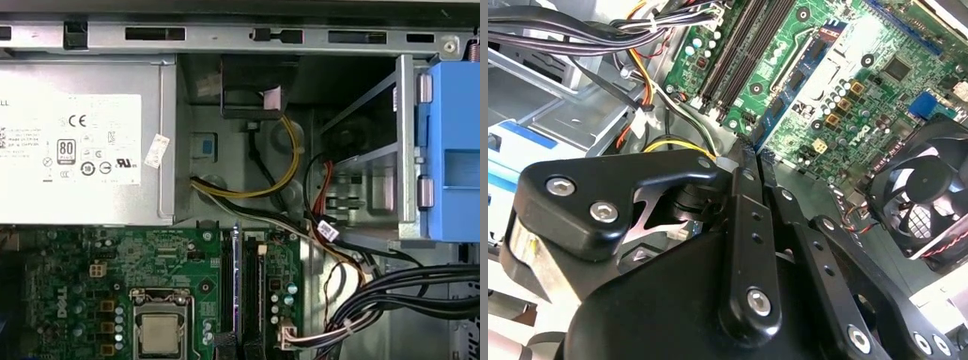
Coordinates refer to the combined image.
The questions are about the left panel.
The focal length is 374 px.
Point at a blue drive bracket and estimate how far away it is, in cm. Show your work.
Position in the image: (471, 152)
Endpoints: (467, 62), (467, 241)
Span in pixels = 241 − 62 = 179 px
Physical span ≈ 8.0 cm
Depth = focal length × physical span ÷ span in pixels = 374 × 8.0 ÷ 179 = 16.7 cm
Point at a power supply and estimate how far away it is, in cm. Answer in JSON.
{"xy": [41, 142], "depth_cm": 17.5}
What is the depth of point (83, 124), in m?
0.17
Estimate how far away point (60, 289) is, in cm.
31.3
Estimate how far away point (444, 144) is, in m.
0.16
